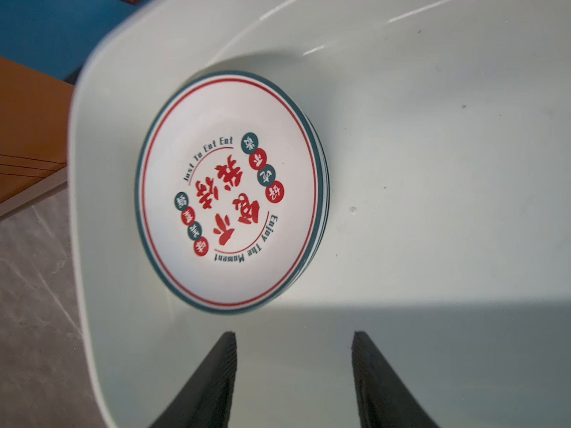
Only counting the approach direction, the plastic bin at x=478, y=186 is forward of the fingertip plane by 0.100 m.
The gripper is lined up with the plastic bin at x=478, y=186 once it moves 0.137 m to the right and 0.022 m up.
